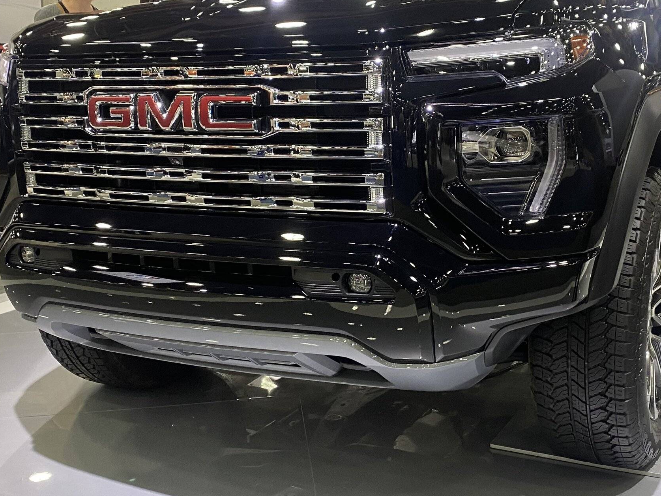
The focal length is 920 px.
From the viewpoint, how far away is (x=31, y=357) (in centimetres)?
349

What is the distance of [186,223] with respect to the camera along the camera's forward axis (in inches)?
82.1

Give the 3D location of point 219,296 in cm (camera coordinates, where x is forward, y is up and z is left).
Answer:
(203, -10, 24)

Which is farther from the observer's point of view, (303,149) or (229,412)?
(229,412)

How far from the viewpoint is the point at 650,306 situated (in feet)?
6.98

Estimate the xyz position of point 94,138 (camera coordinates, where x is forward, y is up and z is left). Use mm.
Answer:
(2221, 259, 551)

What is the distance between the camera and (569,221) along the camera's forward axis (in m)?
1.86

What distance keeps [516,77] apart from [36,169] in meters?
1.21

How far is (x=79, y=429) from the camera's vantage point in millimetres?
2815

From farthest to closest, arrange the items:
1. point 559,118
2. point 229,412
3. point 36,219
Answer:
point 229,412, point 36,219, point 559,118

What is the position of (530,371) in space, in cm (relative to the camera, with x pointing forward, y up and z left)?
(219, -30, -48)

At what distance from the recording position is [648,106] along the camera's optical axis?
82.3 inches

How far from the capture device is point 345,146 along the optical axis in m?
1.92

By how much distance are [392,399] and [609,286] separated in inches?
42.9

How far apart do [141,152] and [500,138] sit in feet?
2.74

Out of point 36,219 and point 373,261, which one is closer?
point 373,261

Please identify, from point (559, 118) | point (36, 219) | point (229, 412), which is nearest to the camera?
point (559, 118)

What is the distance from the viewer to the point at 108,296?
85.5 inches

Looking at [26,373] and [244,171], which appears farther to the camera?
[26,373]

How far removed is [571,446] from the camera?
89.4 inches

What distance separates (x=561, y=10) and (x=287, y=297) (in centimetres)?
84

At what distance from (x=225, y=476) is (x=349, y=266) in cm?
88

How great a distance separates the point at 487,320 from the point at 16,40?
1379 mm
